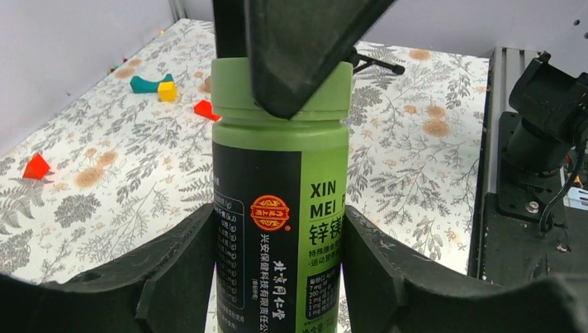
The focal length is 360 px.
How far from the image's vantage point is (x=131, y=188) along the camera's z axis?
500 millimetres

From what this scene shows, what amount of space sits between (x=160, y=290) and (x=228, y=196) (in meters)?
0.045

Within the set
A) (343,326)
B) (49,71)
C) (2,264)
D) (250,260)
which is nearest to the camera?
(250,260)

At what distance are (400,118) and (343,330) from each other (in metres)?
0.346

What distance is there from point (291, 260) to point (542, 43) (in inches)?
30.25

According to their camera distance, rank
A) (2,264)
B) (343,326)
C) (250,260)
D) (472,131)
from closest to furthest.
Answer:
1. (250,260)
2. (343,326)
3. (2,264)
4. (472,131)

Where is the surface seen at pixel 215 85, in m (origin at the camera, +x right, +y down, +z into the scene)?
(-0.025, -0.026, 0.114)

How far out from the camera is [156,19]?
2.796 ft

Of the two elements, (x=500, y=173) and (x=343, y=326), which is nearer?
(x=343, y=326)

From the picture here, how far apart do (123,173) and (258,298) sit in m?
0.475

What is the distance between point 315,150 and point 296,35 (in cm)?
3.6

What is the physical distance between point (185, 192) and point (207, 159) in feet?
0.219

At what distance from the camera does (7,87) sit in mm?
571

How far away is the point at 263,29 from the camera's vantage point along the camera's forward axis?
8.6 cm

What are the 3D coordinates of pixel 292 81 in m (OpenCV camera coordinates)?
(0.000, -0.021, 0.089)

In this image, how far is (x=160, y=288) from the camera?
0.076m

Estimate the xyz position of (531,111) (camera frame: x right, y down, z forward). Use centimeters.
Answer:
(26.6, -6.1, 40.3)

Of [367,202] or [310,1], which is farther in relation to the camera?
[367,202]

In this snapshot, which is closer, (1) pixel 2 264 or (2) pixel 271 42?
(2) pixel 271 42

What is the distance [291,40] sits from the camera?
87 mm

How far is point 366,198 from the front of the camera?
467 mm

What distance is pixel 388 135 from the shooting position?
1.791 feet

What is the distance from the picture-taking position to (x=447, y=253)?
0.406 metres
